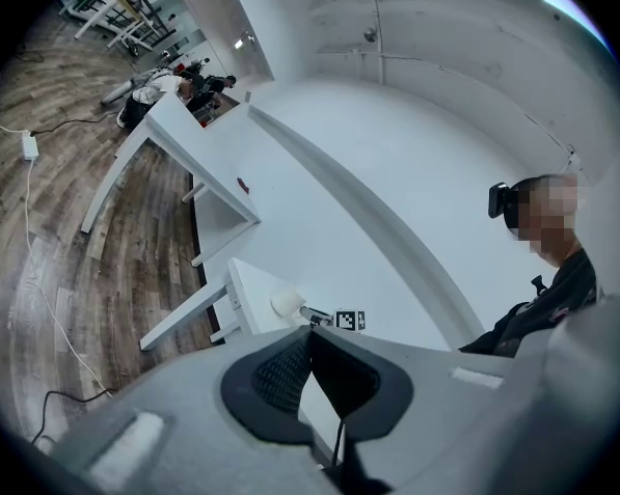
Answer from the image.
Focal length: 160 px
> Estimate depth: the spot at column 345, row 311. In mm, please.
406mm
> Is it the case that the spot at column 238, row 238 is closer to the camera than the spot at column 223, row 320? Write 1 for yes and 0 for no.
0
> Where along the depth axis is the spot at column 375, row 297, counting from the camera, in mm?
832mm
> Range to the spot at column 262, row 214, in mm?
1235mm
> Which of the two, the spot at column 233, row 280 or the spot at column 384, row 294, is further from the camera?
The spot at column 384, row 294
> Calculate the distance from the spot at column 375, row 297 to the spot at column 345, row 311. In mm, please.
518mm
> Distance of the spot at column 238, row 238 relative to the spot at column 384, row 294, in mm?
1124mm
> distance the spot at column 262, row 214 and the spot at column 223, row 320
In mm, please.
860mm
